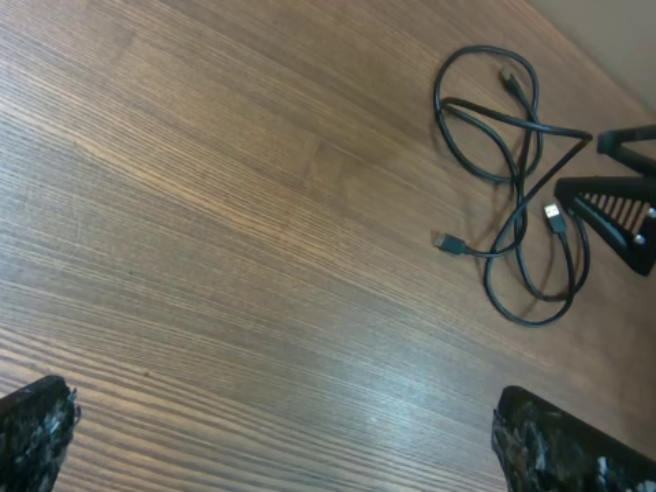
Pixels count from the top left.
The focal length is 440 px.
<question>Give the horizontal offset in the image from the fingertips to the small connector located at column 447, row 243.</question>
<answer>right by 150 millimeters</answer>
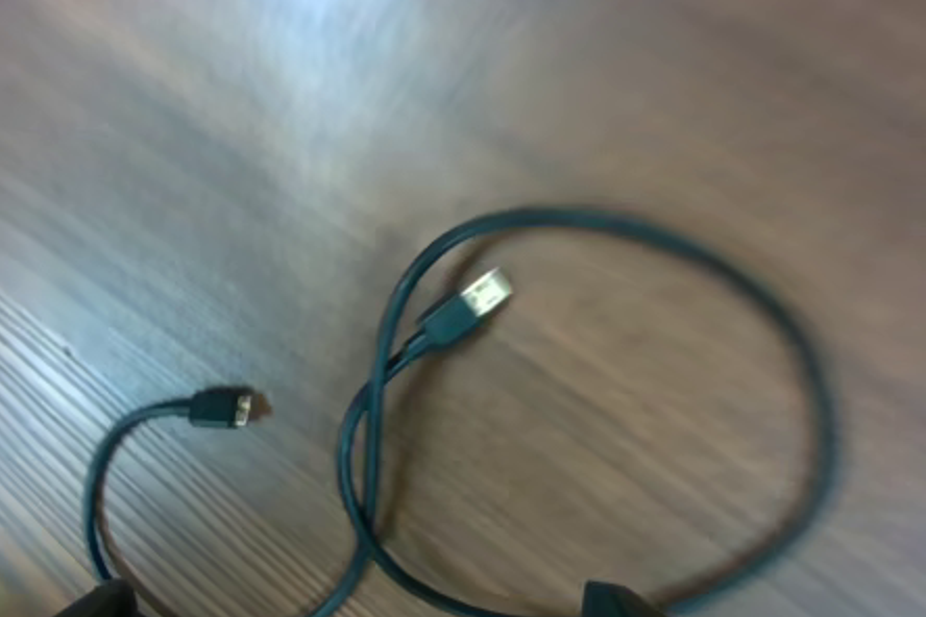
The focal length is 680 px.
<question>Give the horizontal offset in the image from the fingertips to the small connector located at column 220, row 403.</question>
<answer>left by 62 millimeters</answer>
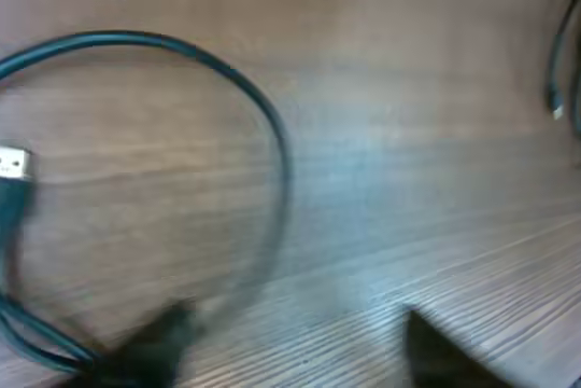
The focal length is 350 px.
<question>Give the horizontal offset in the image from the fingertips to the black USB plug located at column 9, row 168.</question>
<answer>left by 125 millimeters</answer>
